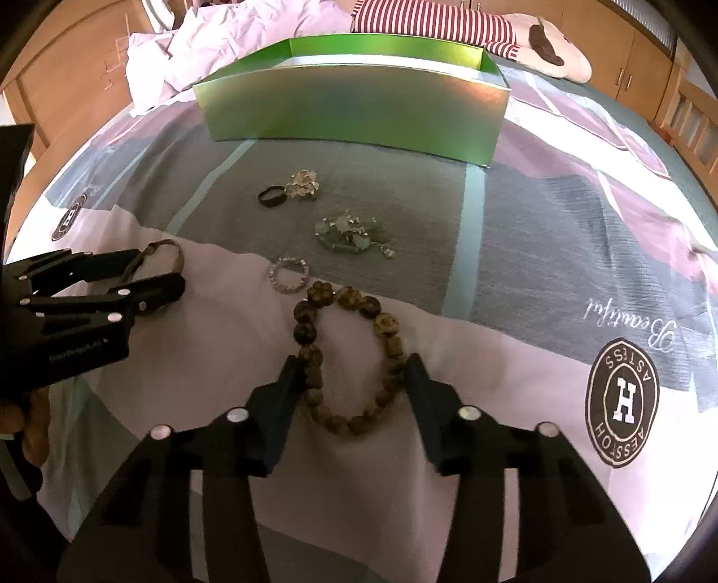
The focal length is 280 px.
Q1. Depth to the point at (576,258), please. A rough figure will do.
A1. 14 cm

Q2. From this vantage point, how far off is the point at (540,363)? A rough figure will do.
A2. 11 cm

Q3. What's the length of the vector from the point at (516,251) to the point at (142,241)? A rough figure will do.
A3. 27 cm

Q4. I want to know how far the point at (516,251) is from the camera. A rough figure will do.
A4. 15 cm

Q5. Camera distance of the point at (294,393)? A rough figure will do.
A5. 10 cm

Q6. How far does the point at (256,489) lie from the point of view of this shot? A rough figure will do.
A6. 9 cm

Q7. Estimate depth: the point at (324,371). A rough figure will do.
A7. 12 cm

